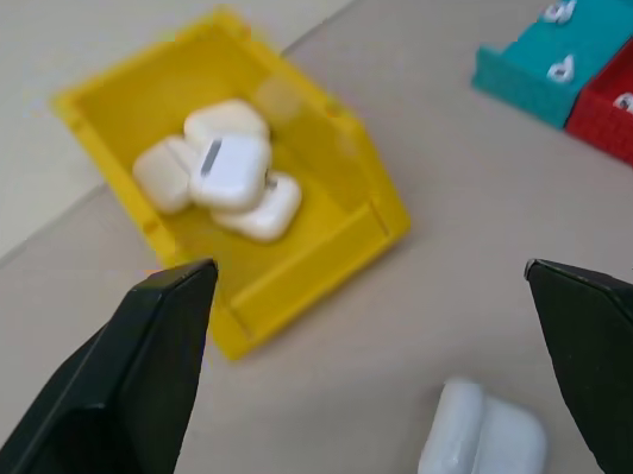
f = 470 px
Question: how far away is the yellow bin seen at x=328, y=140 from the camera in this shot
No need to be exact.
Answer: about 0.24 metres

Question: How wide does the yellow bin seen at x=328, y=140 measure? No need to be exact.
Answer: about 0.11 metres

